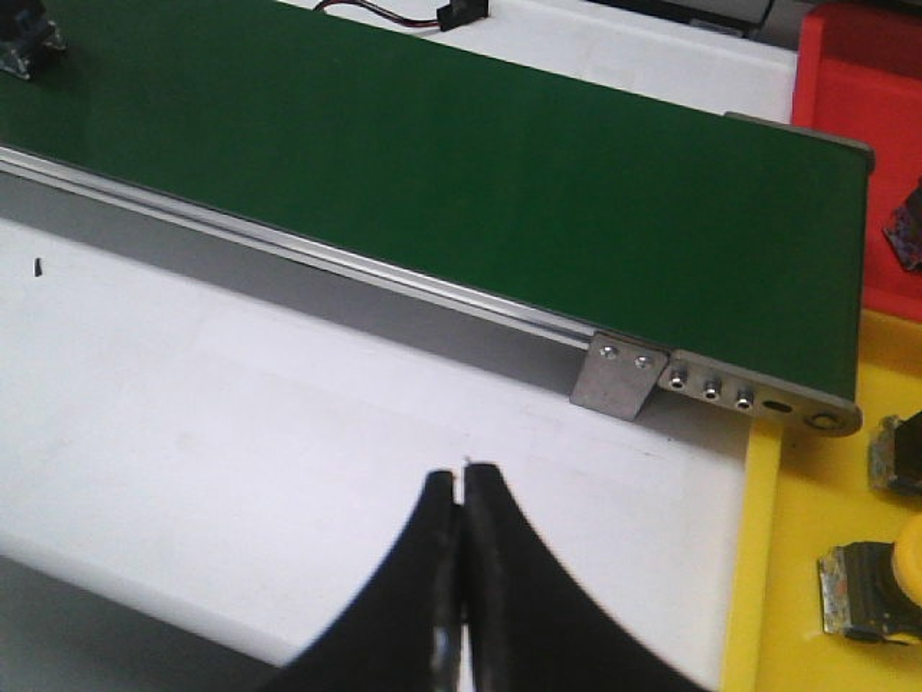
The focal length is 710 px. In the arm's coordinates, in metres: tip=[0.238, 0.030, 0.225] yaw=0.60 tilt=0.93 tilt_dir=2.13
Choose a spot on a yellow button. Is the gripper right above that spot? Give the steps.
Yellow button: pixel (908, 548)
Going straight down, the gripper lands at: (450, 688)
Offset right in the image ≈ 0.163 m
Offset up in the image ≈ 0.035 m
Image right, in the arm's axes = (cos(yaw), sin(yaw)) = (cos(0.60), sin(0.60)) = (0.825, 0.565)
Image up, in the arm's axes = (-sin(yaw), cos(yaw)) = (-0.565, 0.825)
Move = offset right · image right + offset up · image up = 0.163 · (0.825, 0.565) + 0.035 · (-0.565, 0.825) = (0.115, 0.121) m
Goal = tip + move = (0.238, 0.030) + (0.115, 0.121) = (0.353, 0.151) m
Length of the move = √(0.115² + 0.121²) = 0.167 m
Lined up (within 0.02 m)? 0.167 ≥ 0.02, so no
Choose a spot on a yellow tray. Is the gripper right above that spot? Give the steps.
Yellow tray: pixel (811, 503)
Going straight down, the gripper lands at: (450, 688)
Offset right in the image ≈ 0.173 m
Offset up in the image ≈ 0.077 m
Image right, in the arm's axes = (cos(yaw), sin(yaw)) = (cos(0.60), sin(0.60)) = (0.825, 0.565)
Image up, in the arm's axes = (-sin(yaw), cos(yaw)) = (-0.565, 0.825)
Move = offset right · image right + offset up · image up = 0.173 · (0.825, 0.565) + 0.077 · (-0.565, 0.825) = (0.099, 0.161) m
Goal = tip + move = (0.238, 0.030) + (0.099, 0.161) = (0.337, 0.191) m
Length of the move = √(0.099² + 0.161²) = 0.189 m
Lined up (within 0.02 m)? 0.189 ≥ 0.02, so no
